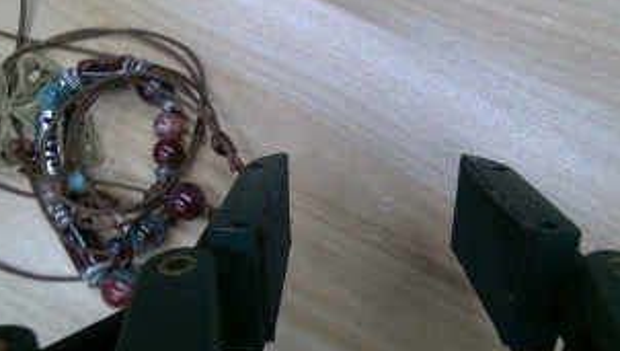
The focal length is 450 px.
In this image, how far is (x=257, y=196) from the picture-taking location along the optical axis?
8.0cm

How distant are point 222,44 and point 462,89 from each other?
0.070 metres

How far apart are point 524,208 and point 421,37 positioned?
0.072 metres

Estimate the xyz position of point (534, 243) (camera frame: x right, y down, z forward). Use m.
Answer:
(0.035, 0.010, 0.067)

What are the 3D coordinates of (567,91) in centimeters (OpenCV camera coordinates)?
(7.3, -2.4, 12.2)

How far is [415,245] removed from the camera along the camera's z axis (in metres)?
0.118

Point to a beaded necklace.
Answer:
[97, 169]

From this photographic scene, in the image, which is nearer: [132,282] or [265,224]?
[265,224]

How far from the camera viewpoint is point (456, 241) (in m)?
0.101

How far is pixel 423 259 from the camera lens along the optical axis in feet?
0.385

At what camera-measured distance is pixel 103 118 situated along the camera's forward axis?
0.426 feet

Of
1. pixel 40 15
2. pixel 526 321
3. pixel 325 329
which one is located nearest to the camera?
pixel 526 321

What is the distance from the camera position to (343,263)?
11.8cm

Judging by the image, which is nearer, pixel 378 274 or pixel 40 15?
pixel 378 274

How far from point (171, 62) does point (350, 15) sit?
0.054 m

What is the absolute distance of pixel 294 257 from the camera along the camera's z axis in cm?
12.0

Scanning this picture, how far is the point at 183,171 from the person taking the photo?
0.397 feet

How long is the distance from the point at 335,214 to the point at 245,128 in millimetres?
35
